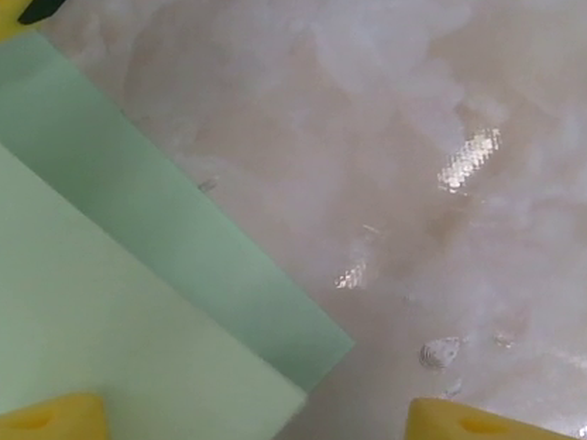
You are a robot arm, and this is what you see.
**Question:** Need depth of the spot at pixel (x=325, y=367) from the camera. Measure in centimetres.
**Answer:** 13.0 centimetres

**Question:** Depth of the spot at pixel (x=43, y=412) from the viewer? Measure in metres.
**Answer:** 0.080 metres

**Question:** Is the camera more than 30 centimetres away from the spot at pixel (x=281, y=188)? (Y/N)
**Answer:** N

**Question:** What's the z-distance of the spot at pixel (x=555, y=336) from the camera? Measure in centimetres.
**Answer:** 13.0 centimetres

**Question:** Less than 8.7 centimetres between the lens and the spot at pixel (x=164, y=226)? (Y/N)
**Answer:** N

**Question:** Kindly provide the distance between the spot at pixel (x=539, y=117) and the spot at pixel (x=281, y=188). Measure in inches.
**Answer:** 2.6 inches

